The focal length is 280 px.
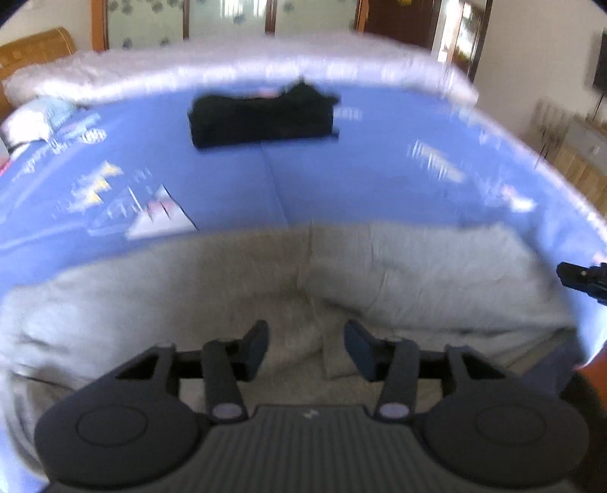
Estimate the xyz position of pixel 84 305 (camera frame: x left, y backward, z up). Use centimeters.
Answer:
(14.2, -13.6, -2.8)

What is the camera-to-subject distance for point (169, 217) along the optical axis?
0.936 feet

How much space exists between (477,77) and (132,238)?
7.743ft

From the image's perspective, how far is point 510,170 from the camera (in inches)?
18.94

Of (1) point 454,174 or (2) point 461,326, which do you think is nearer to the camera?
(2) point 461,326

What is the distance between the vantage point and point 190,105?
21.33 inches

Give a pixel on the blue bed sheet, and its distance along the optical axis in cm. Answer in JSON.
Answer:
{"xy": [379, 178], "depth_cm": 37.5}

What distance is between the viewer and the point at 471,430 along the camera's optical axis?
0.159 feet

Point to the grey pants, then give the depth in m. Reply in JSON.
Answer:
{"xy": [342, 281], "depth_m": 0.192}

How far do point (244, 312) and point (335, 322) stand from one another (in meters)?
0.061

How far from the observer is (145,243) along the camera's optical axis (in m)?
0.254

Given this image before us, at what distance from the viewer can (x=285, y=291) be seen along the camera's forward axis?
0.195m

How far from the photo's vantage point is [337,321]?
19.0 cm

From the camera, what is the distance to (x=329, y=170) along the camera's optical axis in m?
0.375

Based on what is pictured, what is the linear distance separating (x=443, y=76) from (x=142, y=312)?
3.654 ft

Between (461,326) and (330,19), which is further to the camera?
(330,19)

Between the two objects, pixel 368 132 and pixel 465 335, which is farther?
pixel 368 132

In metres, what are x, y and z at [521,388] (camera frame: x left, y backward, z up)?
(-0.060, -0.058, -0.036)

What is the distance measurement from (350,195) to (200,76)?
2.131 ft

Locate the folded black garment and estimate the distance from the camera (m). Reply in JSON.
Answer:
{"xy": [262, 118], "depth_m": 0.396}
